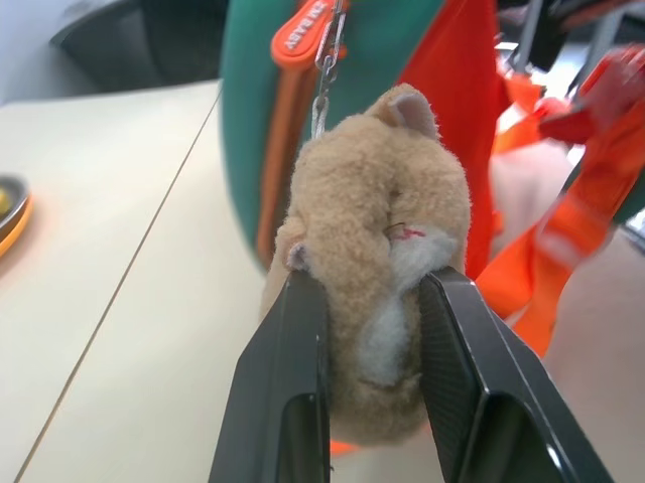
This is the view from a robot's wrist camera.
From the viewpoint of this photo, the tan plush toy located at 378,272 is 0.08 m away.
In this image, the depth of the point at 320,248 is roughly 0.08 m.
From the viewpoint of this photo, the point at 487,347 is 0.06 m away.
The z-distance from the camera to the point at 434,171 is 0.09 m.
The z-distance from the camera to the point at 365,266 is 0.08 m.
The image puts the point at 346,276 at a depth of 0.08 m.
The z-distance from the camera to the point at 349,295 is 0.08 m.
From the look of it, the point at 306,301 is 0.07 m from the camera.
